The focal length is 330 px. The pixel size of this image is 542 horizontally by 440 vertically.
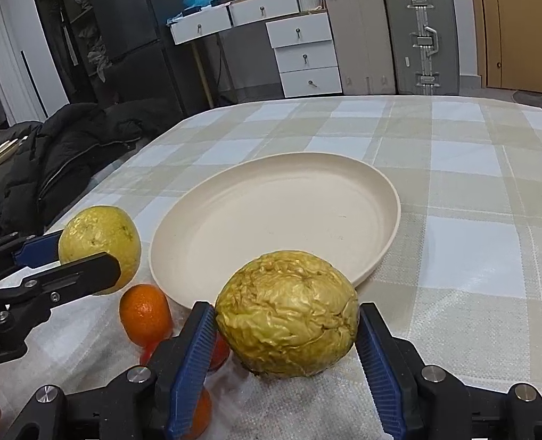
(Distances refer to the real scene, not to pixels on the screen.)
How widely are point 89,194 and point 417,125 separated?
19.99 inches

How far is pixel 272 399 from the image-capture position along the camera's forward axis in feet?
0.530

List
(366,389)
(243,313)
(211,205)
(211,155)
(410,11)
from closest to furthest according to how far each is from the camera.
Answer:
(243,313) < (366,389) < (211,205) < (211,155) < (410,11)

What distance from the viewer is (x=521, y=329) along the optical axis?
146mm

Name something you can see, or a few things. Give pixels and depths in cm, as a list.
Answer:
- wrinkled yellow fruit (288, 314): 9.4 cm
- orange (146, 314): 18.8 cm
- dark coat (67, 151): 71.7 cm

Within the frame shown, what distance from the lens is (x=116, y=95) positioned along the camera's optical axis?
235.1cm

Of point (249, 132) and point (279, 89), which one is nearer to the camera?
point (249, 132)

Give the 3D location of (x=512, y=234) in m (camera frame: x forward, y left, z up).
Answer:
(0.206, -0.189, -0.010)

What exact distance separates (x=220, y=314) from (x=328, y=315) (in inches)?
1.43

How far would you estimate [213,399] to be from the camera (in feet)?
0.554

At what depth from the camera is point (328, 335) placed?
0.094 meters

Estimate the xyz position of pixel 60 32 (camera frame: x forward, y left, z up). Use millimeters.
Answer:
(2136, 1906, 1701)

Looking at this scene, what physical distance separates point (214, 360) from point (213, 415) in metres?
0.033

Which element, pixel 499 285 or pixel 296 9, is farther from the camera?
pixel 296 9

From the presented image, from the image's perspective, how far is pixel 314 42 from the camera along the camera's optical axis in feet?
5.345

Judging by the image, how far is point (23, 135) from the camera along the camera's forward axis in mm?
1438

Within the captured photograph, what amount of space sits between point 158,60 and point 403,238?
2.223 meters

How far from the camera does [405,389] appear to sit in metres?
0.067
